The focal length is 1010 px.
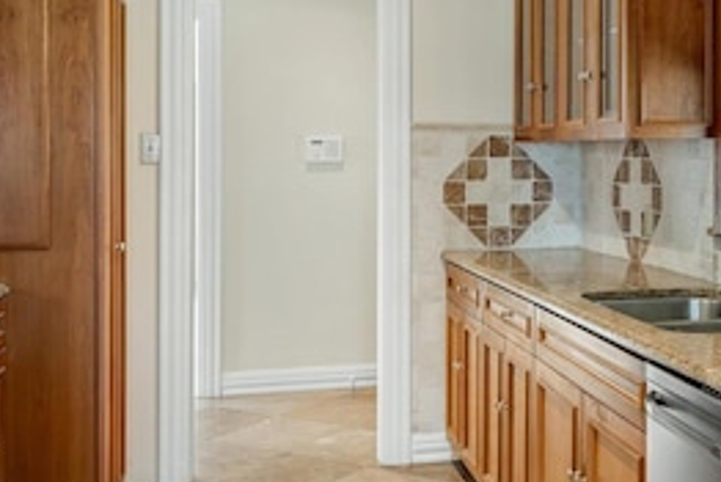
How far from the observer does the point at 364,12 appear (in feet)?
18.5

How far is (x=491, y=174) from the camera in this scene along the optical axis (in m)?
4.37

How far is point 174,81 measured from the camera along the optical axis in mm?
4159

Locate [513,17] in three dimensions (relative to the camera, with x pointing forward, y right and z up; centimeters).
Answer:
(436, 67, 99)

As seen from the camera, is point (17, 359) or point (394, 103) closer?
point (17, 359)

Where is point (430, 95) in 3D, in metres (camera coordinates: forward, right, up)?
(4.34, 0.31, 0.63)

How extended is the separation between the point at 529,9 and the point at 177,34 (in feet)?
4.66

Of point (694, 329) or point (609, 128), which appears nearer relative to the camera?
point (694, 329)

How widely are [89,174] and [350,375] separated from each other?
273 cm

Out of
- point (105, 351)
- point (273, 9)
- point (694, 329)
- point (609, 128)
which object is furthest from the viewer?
point (273, 9)

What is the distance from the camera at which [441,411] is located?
4.47m

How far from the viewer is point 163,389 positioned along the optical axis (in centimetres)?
429

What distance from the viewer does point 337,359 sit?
5882 millimetres

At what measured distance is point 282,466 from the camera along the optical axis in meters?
4.54

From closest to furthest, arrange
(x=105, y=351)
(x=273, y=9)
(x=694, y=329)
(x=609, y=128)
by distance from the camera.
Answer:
(x=694, y=329) → (x=609, y=128) → (x=105, y=351) → (x=273, y=9)

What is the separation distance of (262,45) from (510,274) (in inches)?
104

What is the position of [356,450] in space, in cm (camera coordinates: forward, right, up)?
(473, 0, -94)

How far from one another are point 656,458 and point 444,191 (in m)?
2.36

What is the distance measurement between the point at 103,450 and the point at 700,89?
233 cm

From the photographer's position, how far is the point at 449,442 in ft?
14.5

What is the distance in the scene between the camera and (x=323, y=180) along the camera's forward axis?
18.8 feet

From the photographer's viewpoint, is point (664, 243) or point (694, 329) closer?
point (694, 329)

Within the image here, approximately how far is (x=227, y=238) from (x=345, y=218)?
0.64 meters
